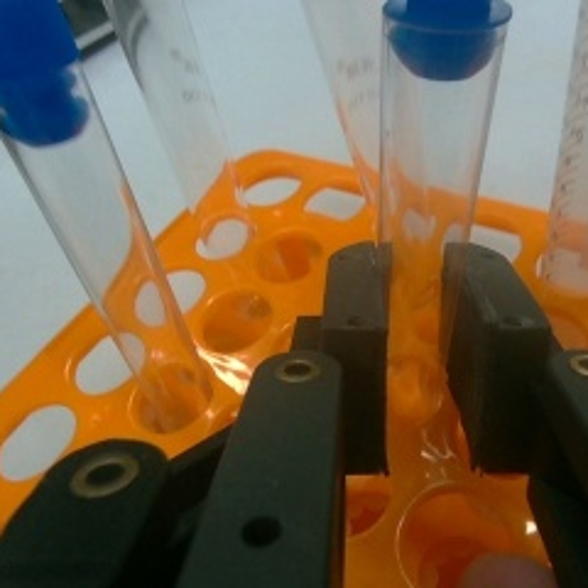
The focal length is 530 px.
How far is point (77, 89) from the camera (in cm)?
7.7
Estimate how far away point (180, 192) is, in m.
0.25
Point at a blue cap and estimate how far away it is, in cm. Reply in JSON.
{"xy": [442, 30], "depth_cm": 5.6}
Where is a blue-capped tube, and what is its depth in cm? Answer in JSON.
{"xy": [6, 37], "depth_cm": 6.8}
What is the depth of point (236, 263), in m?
0.14
